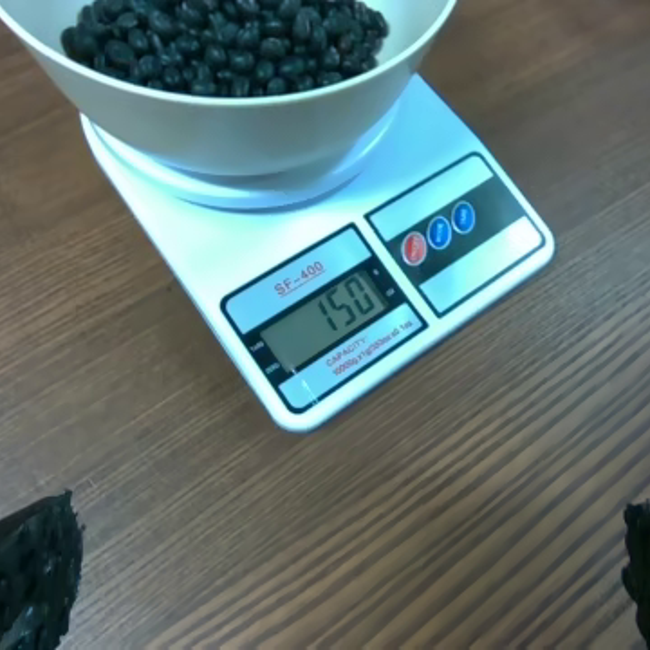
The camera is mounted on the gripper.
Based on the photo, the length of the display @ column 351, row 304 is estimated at 5.0 cm.
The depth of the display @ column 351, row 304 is 24.3 cm.
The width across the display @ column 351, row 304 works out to 2.1 cm.
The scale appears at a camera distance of 24.7 cm.
